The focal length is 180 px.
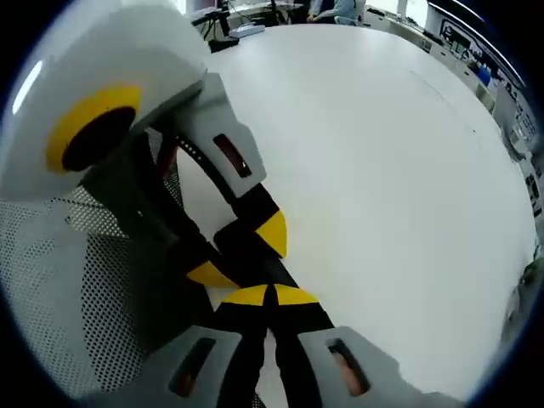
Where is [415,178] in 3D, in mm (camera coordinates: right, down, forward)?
(169, -29, 159)

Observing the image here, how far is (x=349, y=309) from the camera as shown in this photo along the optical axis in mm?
123

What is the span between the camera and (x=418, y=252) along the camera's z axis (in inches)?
5.13

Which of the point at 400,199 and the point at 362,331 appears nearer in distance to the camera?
the point at 362,331

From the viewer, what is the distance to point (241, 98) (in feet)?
0.76

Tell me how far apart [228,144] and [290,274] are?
0.11m

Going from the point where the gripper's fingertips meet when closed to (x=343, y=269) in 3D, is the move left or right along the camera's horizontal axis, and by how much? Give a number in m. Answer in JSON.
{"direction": "right", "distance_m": 0.051}

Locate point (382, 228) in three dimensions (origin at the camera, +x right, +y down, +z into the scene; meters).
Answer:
(0.105, 0.023, 0.146)

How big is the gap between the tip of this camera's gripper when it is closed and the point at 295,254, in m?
0.03

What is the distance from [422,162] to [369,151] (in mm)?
83

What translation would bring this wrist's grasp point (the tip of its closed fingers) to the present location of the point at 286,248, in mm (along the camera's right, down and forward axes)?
(0, -21, 6)

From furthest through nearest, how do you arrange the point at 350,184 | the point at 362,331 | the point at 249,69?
1. the point at 249,69
2. the point at 350,184
3. the point at 362,331

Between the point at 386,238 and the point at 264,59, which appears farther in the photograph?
the point at 264,59

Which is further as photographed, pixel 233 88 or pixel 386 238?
pixel 233 88

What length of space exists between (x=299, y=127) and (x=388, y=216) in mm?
140

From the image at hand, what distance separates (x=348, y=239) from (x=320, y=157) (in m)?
0.09

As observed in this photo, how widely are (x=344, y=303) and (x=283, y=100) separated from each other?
9.91 inches

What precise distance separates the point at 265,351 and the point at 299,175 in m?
0.17

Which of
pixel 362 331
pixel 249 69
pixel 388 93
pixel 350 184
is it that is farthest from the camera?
pixel 249 69

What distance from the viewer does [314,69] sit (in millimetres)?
254

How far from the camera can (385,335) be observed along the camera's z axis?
0.11 m

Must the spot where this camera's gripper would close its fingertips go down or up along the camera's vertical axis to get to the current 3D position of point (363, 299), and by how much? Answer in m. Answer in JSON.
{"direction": "down", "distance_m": 0.028}

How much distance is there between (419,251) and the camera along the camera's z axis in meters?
0.13

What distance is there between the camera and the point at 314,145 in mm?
186

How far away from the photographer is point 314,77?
9.49 inches

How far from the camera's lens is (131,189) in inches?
2.70

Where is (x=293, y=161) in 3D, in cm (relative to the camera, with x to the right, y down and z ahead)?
(2.4, -4.4, 18.1)
